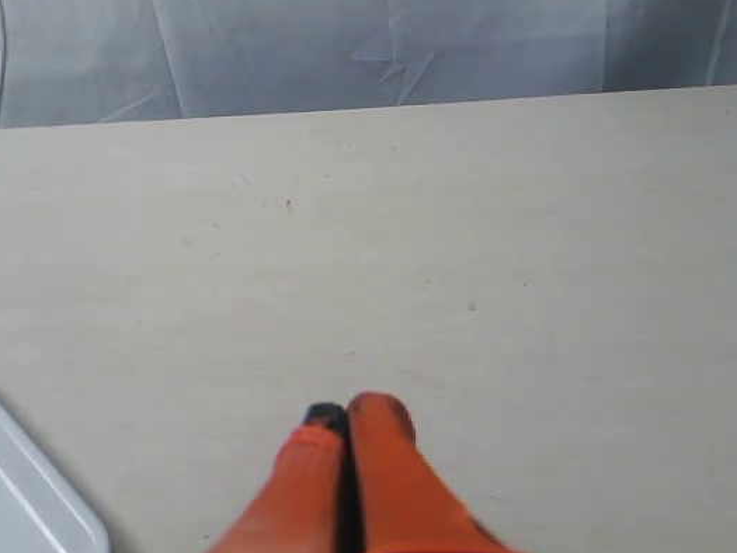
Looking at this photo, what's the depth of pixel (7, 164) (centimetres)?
around 58.9 centimetres

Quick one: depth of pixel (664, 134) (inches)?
around 22.3 inches

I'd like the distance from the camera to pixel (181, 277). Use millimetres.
around 445 millimetres

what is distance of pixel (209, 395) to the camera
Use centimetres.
around 36.2 centimetres

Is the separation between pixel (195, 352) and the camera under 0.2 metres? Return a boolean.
false

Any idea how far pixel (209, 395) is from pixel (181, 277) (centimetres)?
around 11.0 centimetres

